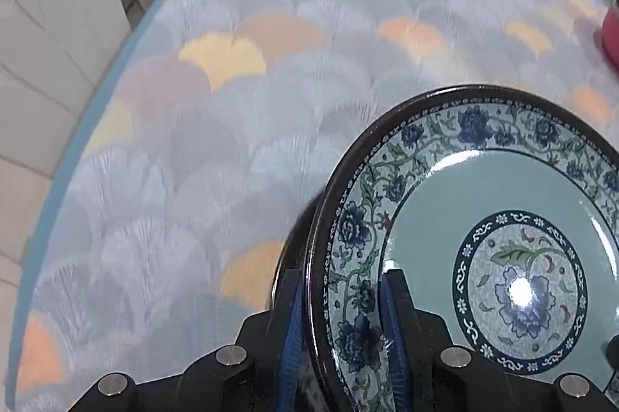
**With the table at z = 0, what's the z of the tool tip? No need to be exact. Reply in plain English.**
The tips are 6cm up.

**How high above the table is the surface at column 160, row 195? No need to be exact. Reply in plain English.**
It's 0cm up.

